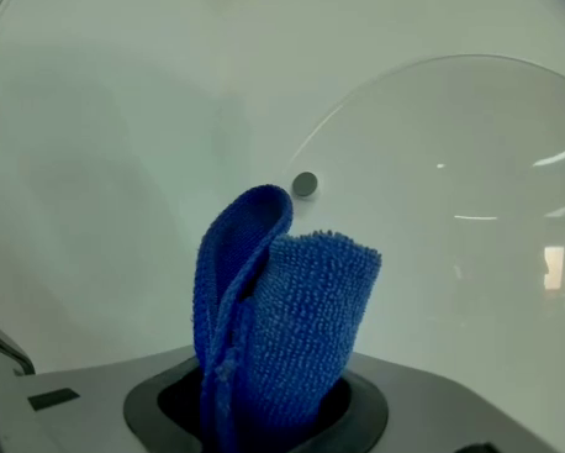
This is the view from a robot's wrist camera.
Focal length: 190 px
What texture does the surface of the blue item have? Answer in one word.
Bumpy

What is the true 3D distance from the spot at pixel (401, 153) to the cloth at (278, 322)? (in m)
about 0.409 meters

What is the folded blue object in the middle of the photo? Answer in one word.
Cloth

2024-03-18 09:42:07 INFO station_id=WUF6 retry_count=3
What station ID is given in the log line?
The station ID is WUF6.

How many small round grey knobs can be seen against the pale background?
There is one small round grey knob.

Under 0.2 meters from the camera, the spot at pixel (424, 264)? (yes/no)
no

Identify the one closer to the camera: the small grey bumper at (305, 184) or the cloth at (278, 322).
the cloth

